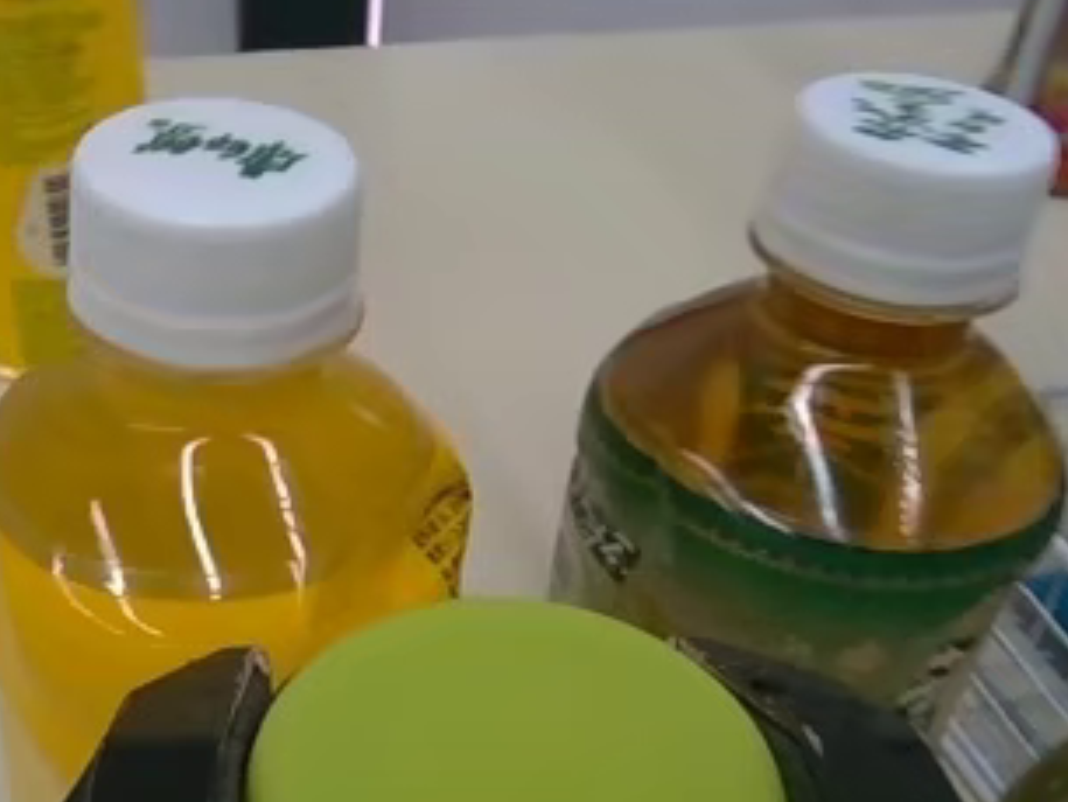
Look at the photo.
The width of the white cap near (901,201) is 28 mm.
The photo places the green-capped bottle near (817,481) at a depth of 167 mm.
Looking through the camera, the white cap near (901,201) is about 150 mm away.
